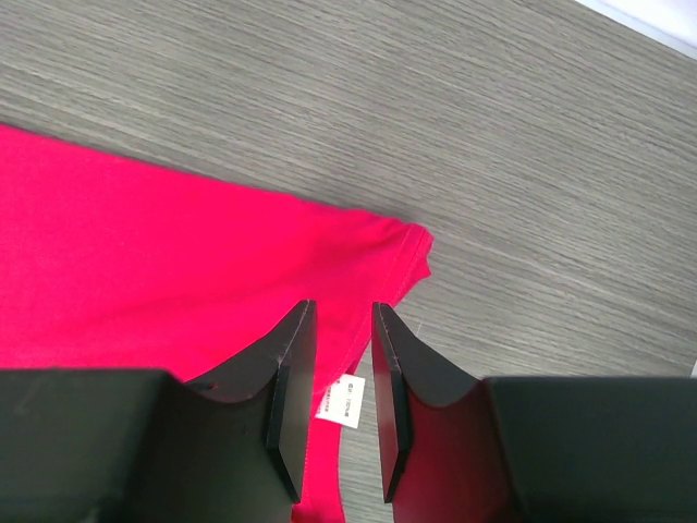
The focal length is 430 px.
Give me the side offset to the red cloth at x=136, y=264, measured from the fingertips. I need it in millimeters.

My estimate is 103 millimeters to the left.

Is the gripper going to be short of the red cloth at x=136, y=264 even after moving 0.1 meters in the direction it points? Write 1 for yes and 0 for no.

0

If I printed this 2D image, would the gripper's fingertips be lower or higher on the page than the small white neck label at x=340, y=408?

In the 2D image, the gripper's fingertips appear higher than the small white neck label at x=340, y=408.

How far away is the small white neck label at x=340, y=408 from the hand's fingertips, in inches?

The fingertips are 4.0 inches from the small white neck label at x=340, y=408.

